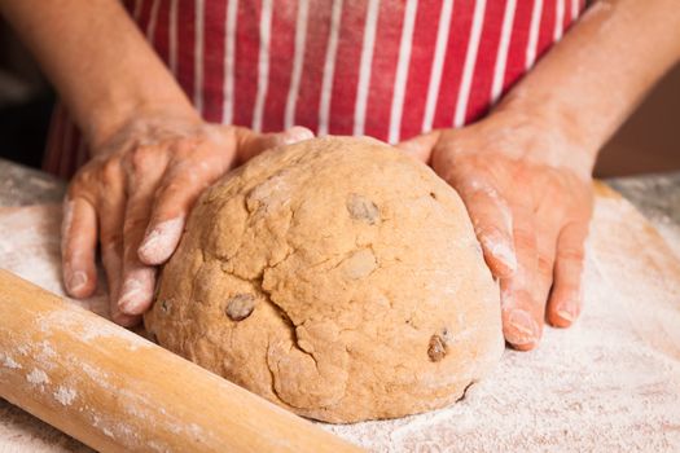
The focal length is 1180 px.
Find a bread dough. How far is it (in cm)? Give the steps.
Location: (332, 285)
Opposite edges: (171, 259), (498, 311)
Apparent span = sqrt((498 - 171)^2 + (311 - 259)^2) = 331 px
True span: about 20.0 cm
Distance = focal length * true span / apparent span = 1180 * 20.0 / 331 = 71.3 cm
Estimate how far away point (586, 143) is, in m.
0.903
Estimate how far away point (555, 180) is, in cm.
84.9
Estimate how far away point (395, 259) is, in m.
0.708
